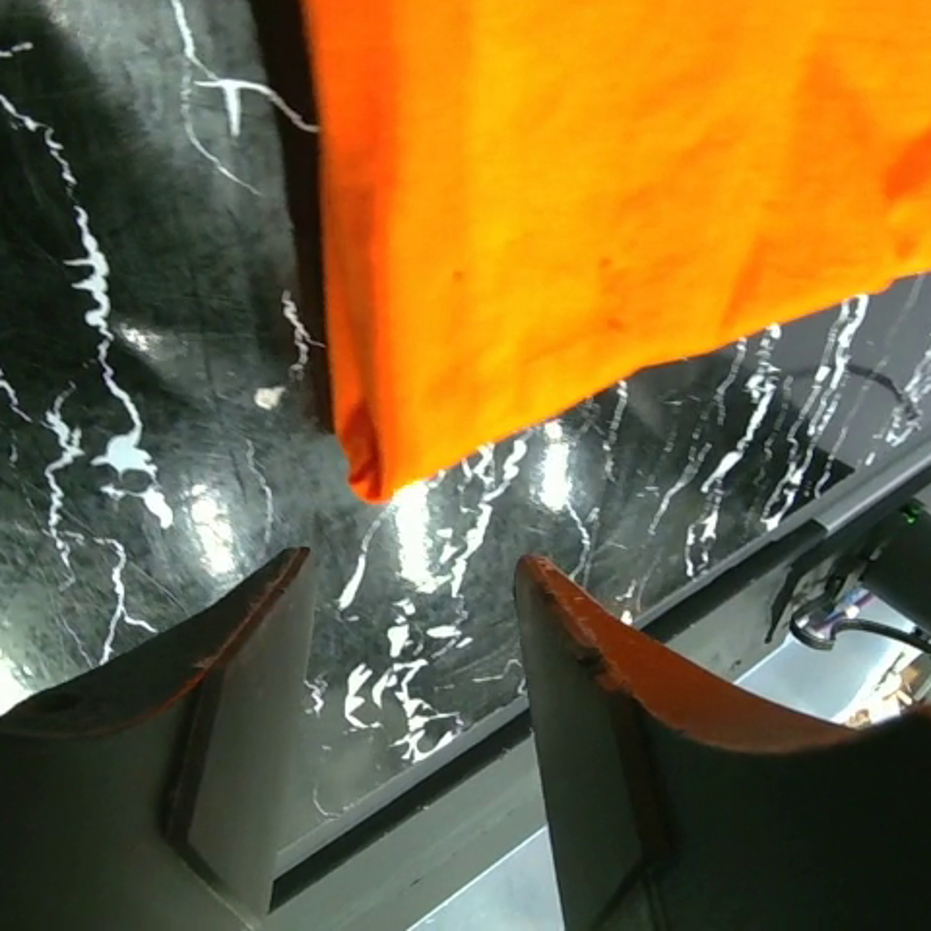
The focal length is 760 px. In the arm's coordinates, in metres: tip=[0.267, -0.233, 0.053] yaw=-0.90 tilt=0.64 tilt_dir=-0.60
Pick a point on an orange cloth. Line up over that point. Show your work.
Orange cloth: pixel (586, 192)
Going straight down, the gripper lands at: (307, 457)
Error right in the image ≈ 0.064 m
Error up in the image ≈ 0.054 m
Image right, in the arm's axes = (cos(yaw), sin(yaw)) = (cos(-0.90), sin(-0.90)) = (0.622, -0.783)
Image up, in the arm's axes = (-sin(yaw), cos(yaw)) = (0.783, 0.622)
Move = error right · image right + error up · image up = 0.064 · (0.622, -0.783) + 0.054 · (0.783, 0.622) = (0.082, -0.017) m
Target = tip + move = (0.267, -0.233) + (0.082, -0.017) = (0.349, -0.250) m
Distance to move = √(0.082² + (-0.017)²) = 0.084 m
Lined up before moving (within 0.02 m)? 0.084 ≥ 0.02, so no
